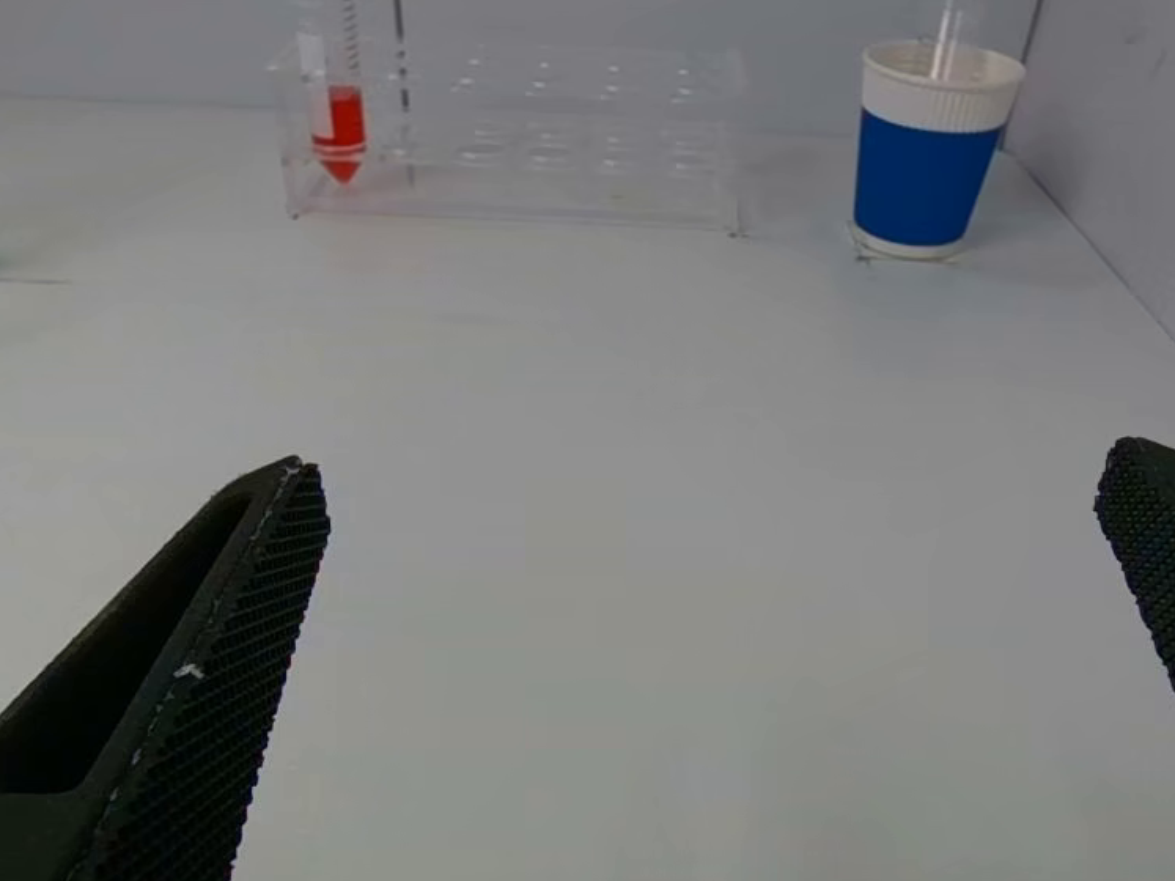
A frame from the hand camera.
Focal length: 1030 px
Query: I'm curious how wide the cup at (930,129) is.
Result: roughly 6.3 centimeters
